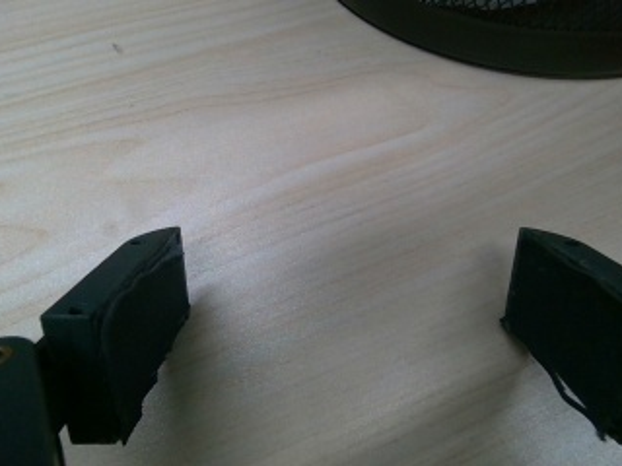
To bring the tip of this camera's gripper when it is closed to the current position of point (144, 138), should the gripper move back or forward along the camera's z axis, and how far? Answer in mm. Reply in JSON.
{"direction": "forward", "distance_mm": 19}

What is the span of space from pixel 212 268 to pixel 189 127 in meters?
0.051

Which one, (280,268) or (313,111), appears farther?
(313,111)

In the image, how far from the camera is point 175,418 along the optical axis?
9.5 cm

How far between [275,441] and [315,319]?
2.9 cm

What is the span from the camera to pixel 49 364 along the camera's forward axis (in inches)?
2.38

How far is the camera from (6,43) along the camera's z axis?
15.4 cm

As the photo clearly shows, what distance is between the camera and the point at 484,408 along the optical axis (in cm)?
9.5

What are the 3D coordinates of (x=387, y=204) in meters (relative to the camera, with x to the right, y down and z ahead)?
(0.022, -0.008, 0.120)

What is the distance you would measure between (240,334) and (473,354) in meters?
0.057

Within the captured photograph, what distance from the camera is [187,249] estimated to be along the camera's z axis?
0.374 feet

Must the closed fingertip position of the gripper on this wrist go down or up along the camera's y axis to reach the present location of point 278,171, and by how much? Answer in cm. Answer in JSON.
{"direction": "up", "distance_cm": 2.6}

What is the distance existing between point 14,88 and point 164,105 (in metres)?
0.054

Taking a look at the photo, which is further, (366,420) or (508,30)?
(508,30)

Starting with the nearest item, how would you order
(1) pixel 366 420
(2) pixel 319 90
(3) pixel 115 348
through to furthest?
(3) pixel 115 348, (1) pixel 366 420, (2) pixel 319 90

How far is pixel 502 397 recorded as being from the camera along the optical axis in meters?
0.097

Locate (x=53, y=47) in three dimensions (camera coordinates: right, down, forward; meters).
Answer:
(-0.093, -0.067, 0.152)

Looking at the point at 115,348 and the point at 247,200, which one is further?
the point at 247,200

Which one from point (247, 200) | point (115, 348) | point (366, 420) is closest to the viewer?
point (115, 348)

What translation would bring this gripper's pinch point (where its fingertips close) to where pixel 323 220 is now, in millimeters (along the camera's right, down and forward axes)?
(-7, -11, 5)

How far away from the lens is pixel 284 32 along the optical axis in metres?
0.155

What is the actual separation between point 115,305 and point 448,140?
106 millimetres

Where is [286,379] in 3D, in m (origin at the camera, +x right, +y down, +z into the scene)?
(-0.006, 0.034, 0.099)

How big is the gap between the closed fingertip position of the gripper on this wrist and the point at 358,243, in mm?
6

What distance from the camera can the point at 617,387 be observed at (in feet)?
0.216

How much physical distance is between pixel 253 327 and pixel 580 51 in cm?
12.9

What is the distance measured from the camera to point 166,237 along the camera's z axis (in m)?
0.084
